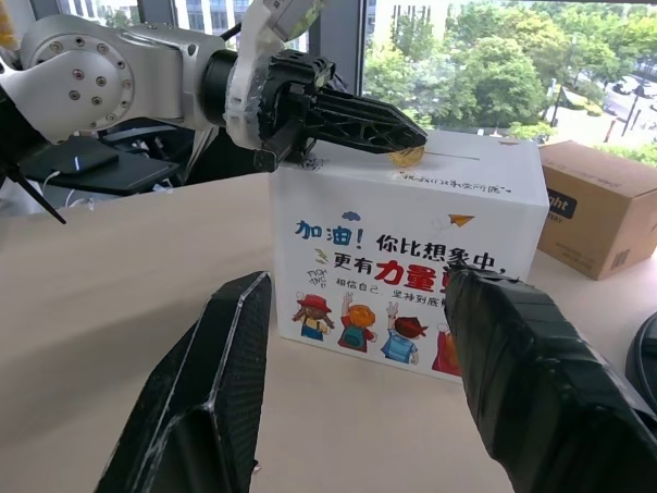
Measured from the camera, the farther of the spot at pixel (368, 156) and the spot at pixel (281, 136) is the spot at pixel (368, 156).
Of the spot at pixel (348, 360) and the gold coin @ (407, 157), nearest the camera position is the gold coin @ (407, 157).
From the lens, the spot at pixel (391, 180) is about 24.8 cm away.
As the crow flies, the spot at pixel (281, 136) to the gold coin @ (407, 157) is 8.1 cm.
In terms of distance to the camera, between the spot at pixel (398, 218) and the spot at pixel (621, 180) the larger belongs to the spot at pixel (621, 180).
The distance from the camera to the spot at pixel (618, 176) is 38.9 cm.
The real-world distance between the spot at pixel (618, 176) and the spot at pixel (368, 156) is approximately 25.9 cm.
